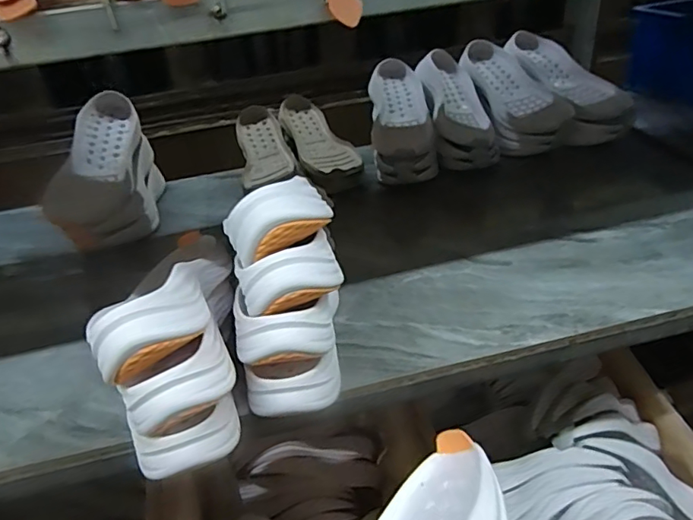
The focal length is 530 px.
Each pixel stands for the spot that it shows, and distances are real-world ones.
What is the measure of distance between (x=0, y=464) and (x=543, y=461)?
0.77 metres

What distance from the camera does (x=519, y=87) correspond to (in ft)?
3.31

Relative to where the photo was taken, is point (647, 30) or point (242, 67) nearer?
point (647, 30)

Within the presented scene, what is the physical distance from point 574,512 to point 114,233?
84.3 centimetres

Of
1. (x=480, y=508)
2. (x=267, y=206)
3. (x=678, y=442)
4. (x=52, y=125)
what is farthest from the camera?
(x=52, y=125)

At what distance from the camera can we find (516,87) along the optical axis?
1007 millimetres

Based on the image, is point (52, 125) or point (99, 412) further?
point (52, 125)

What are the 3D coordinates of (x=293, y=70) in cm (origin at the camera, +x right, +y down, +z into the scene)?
(-22.0, -78.8, 218.8)

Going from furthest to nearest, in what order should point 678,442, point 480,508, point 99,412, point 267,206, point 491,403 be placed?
1. point 491,403
2. point 678,442
3. point 99,412
4. point 267,206
5. point 480,508

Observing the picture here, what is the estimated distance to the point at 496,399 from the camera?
1091mm

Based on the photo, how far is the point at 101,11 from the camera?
1.067 ft

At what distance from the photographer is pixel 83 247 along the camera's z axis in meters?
0.82

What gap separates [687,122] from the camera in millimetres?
1049

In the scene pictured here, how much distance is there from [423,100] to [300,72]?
133.3 cm

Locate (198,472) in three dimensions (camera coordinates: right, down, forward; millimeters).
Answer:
(-336, 482, 1195)

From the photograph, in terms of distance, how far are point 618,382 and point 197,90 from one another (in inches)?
72.79

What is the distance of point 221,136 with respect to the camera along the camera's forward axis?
66.33 inches

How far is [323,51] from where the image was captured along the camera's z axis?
6.957 ft

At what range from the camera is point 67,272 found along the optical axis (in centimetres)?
81.8

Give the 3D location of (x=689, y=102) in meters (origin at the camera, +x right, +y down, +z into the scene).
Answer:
(0.694, -0.319, 1.064)

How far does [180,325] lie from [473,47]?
0.88 m

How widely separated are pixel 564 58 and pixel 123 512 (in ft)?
4.18

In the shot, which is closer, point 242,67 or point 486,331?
point 486,331
